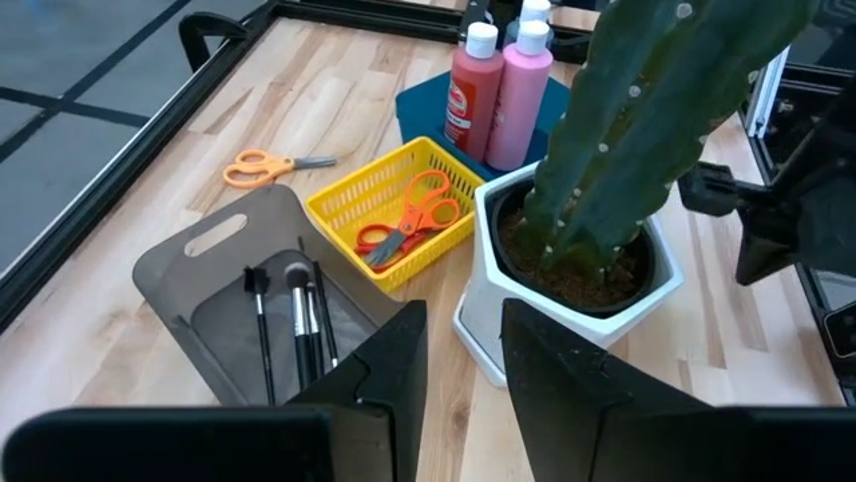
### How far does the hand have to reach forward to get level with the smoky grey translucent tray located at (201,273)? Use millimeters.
about 247 mm

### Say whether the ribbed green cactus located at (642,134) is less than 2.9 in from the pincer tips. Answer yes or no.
no

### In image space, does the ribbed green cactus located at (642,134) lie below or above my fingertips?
above

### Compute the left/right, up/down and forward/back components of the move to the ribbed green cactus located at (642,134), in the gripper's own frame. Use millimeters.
right by 81 mm, up by 37 mm, forward by 95 mm

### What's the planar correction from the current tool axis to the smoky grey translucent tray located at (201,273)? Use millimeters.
left by 211 mm, down by 96 mm

